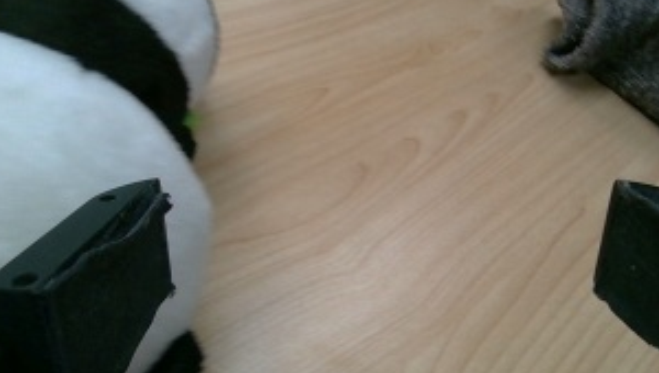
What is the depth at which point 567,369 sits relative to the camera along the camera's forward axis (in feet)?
0.677

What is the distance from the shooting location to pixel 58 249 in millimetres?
68

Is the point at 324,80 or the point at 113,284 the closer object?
the point at 113,284

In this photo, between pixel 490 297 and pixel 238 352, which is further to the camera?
pixel 490 297

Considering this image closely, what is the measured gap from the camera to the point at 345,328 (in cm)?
20.3

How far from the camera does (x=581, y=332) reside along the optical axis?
22.0cm

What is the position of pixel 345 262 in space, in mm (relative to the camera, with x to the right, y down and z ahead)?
(8, 36, 224)

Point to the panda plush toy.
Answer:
(1, 137)

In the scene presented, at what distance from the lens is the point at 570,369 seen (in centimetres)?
20.7

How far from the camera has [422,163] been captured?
0.275 meters

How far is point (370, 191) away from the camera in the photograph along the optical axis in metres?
0.254

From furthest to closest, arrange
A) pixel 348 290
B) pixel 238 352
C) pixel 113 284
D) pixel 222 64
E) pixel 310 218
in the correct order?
pixel 222 64, pixel 310 218, pixel 348 290, pixel 238 352, pixel 113 284

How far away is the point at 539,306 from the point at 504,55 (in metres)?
0.216

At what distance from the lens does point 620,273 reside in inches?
3.28

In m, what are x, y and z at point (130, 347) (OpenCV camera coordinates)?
(-0.033, 0.027, 0.078)

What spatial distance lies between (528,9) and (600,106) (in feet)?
0.425

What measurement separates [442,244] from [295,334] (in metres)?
0.089

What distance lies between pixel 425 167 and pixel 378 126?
0.040 meters
